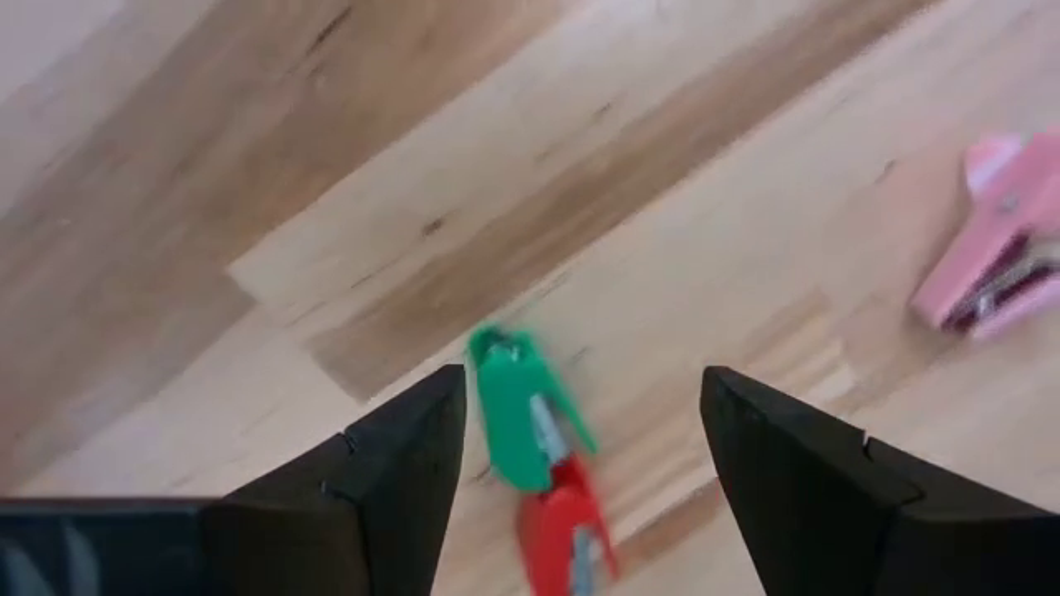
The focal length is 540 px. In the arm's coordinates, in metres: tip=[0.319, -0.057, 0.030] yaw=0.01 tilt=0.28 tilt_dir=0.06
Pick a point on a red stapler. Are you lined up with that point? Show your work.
Red stapler: at (563, 533)
Going straight down, the gripper lands at: (545, 345)
Gap right in the picture ~ 0.002 m
Gap up in the picture ~ -0.049 m
Picture right, in the arm's axes = (cos(yaw), sin(yaw)) = (cos(0.01), sin(0.01)) = (1.000, 0.010)
Picture up, in the arm's axes = (-sin(yaw), cos(yaw)) = (-0.010, 1.000)
Move = gap right * picture right + gap up * picture up = 0.002 * (1.000, 0.010) + (-0.049) * (-0.010, 1.000) = (0.002, -0.049) m
Goal = tip + move = (0.319, -0.057) + (0.002, -0.049) = (0.321, -0.106) m
Length of the move = sqrt(0.002**2 + (-0.049)**2) = 0.049 m
Lined up (within 0.02 m)? 0.049 >= 0.02, so no
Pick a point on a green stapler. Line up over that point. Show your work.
Green stapler: at (517, 411)
Going straight down, the gripper lands at: (545, 345)
Gap right in the picture ~ -0.011 m
Gap up in the picture ~ -0.010 m
Picture right, in the arm's axes = (cos(yaw), sin(yaw)) = (cos(0.01), sin(0.01)) = (1.000, 0.010)
Picture up, in the arm's axes = (-sin(yaw), cos(yaw)) = (-0.010, 1.000)
Move = gap right * picture right + gap up * picture up = -0.011 * (1.000, 0.010) + (-0.010) * (-0.010, 1.000) = (-0.011, -0.010) m
Goal = tip + move = (0.319, -0.057) + (-0.011, -0.010) = (0.308, -0.067) m
Length of the move = sqrt((-0.011)**2 + (-0.010)**2) = 0.015 m
Lined up to begin with (within 0.02 m)? 0.015 < 0.02, so yes
